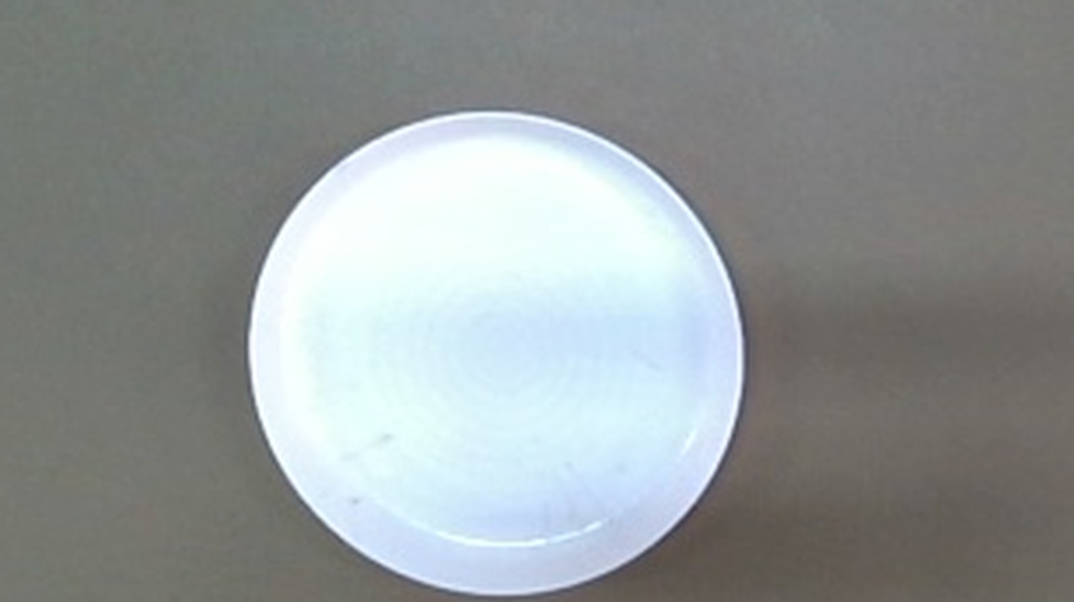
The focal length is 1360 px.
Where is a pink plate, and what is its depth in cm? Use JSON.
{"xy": [502, 358], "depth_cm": 52.1}
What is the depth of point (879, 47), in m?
0.505
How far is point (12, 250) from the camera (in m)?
0.513
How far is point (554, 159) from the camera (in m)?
0.502
